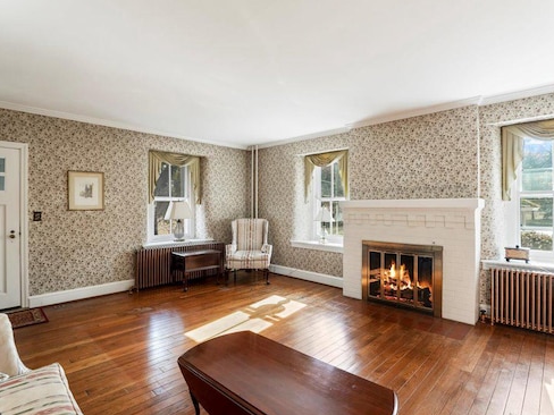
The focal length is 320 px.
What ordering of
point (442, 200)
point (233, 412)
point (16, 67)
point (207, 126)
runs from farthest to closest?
point (207, 126) > point (442, 200) > point (16, 67) > point (233, 412)

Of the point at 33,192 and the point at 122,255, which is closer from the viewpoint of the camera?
the point at 33,192

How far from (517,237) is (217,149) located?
4.76 m

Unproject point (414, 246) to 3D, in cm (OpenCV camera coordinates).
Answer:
(170, 47, 383)

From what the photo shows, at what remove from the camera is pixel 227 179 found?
607cm

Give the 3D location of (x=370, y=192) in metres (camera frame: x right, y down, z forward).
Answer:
(1.32, -0.22, 4.38)

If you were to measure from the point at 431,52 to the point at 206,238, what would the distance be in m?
4.57

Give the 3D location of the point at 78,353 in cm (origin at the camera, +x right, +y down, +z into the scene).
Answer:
(-172, 127, 285)

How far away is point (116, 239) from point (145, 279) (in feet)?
2.41

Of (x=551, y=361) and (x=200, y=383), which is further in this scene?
(x=551, y=361)

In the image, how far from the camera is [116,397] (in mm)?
2218

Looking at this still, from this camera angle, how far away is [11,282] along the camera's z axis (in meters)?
3.93

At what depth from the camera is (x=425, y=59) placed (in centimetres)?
251

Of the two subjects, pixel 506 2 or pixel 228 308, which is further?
pixel 228 308

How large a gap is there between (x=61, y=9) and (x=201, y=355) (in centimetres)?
227

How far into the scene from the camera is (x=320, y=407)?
4.83 ft

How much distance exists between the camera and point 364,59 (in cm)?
252

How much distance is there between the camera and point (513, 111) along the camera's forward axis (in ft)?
10.8

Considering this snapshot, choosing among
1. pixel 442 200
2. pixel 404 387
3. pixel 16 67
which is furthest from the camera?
pixel 442 200

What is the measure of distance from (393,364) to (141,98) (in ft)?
12.0

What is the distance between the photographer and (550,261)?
11.0 ft

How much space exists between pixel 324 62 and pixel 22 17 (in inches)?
82.7

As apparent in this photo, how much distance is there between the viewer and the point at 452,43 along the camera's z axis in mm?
2253
